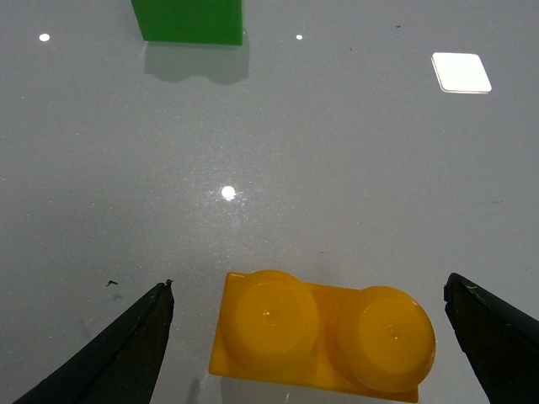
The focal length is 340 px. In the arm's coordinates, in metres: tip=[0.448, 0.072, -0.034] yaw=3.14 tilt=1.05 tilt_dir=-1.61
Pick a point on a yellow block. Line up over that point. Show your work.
Yellow block: at (325, 332)
Where the gripper would land: (298, 277)
Gap right in the picture ≈ 0.007 m
Gap up in the picture ≈ -0.015 m
Picture right, in the arm's axes = (cos(yaw), sin(yaw)) = (cos(3.14), sin(3.14)) = (-1.000, 0.002)
Picture up, in the arm's axes = (-sin(yaw), cos(yaw)) = (-0.002, -1.000)
Move = gap right × picture right + gap up × picture up = 0.007 × (-1.000, 0.002) + (-0.015) × (-0.002, -1.000) = (-0.007, 0.015) m
Target = tip + move = (0.448, 0.072) + (-0.007, 0.015) = (0.441, 0.087) m
Distance to move = √((-0.007)² + 0.015²) = 0.017 m
Already lined up (within 0.02 m)? 0.017 < 0.02, so yes
